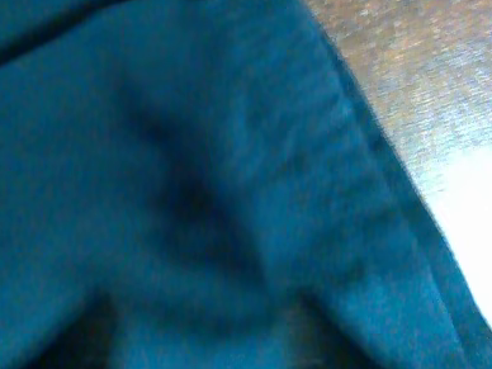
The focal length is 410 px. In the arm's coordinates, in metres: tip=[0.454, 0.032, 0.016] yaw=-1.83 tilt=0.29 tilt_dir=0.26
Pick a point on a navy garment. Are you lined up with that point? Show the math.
Navy garment: at (91, 135)
Spot straight below the gripper: (213, 262)
Offset right in the picture ≈ -0.035 m
Offset up in the picture ≈ 0.036 m
Picture right, in the arm's axes = (cos(yaw), sin(yaw)) = (cos(-1.83), sin(-1.83)) = (-0.256, -0.967)
Picture up, in the arm's axes = (-sin(yaw), cos(yaw)) = (0.967, -0.256)
Move = offset right × picture right + offset up × picture up = -0.035 × (-0.256, -0.967) + 0.036 × (0.967, -0.256) = (0.044, 0.025) m
New position = tip + move = (0.454, 0.032) + (0.044, 0.025) = (0.498, 0.057) m
Distance to move = √(0.044² + 0.025²) = 0.051 m
Lined up (within 0.02 m)? 0.051 ≥ 0.02, so no
